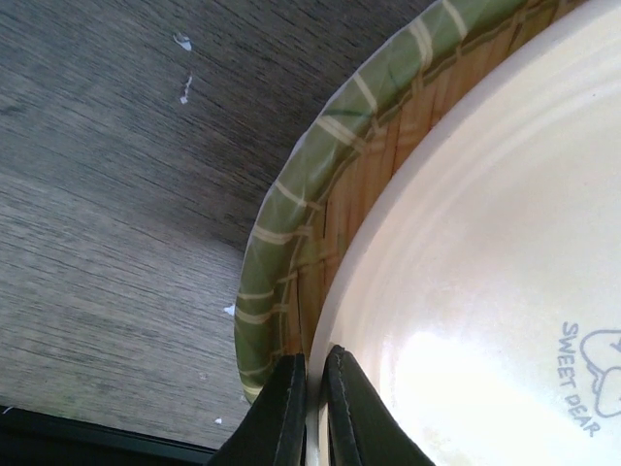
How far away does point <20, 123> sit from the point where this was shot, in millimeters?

About 91 millimeters

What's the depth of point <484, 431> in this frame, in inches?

About 5.5 inches

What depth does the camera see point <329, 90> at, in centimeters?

About 10.0 centimeters

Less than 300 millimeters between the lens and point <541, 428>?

Yes

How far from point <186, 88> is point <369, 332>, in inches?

About 3.1 inches

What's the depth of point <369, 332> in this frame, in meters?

About 0.103 meters

